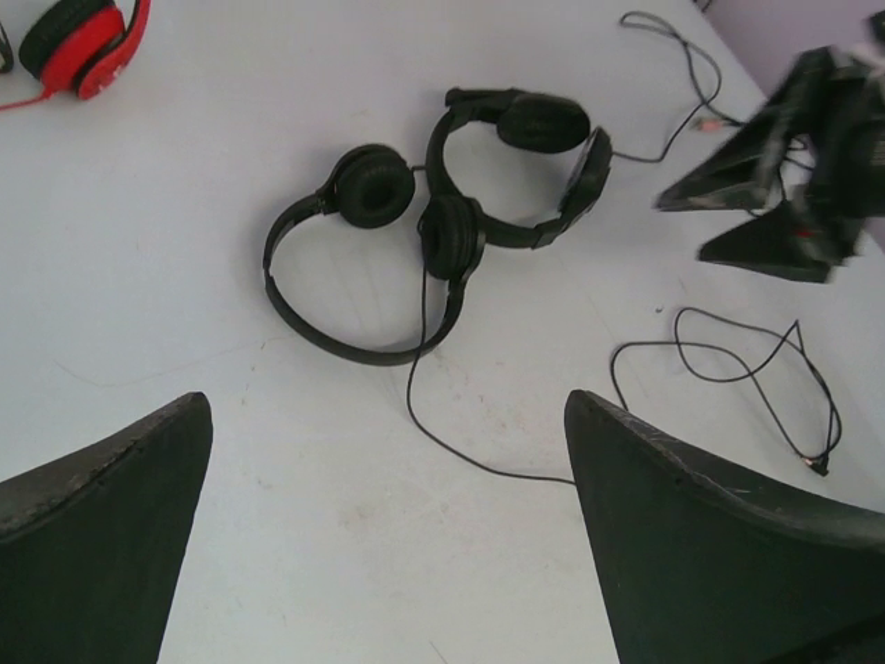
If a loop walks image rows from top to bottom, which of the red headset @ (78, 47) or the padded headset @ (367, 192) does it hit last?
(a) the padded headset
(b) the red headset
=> (a)
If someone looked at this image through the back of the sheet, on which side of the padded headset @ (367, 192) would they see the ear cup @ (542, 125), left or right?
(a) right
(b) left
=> (b)
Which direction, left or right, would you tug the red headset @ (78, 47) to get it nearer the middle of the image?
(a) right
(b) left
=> (a)
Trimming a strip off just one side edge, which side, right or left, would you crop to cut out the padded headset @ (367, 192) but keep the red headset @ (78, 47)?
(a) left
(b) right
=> (b)
